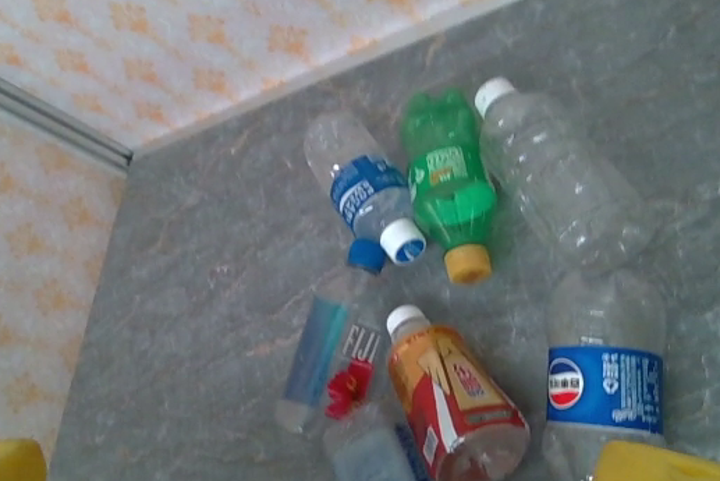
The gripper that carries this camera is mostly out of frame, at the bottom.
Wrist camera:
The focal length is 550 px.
Distance from the jaw tips to the green bottle at pixel [450, 188] along the approach axis? Roughly is fine.
The gripper's remaining advance to be level with the green bottle at pixel [450, 188] is 12 in.
How far forward along the tool axis does the white cap at pixel [495, 88] sit relative to the gripper's fingertips? Roughly is fine.
Looking down the gripper's axis, the fingertips are behind the white cap at pixel [495, 88] by 14 in.
Is it a move to the right to line the TCP up with the white cap at pixel [495, 88]?
Yes
gripper cam: up or down to line up with the white cap at pixel [495, 88]?
The gripper, to aim squarely at the white cap at pixel [495, 88], must move in the image up.
Operator question: is the blue-labelled bottle at pixel [343, 332] on the right of the gripper?
Yes
Operator question: is the green bottle at pixel [450, 188] to the gripper's left in this view?
No
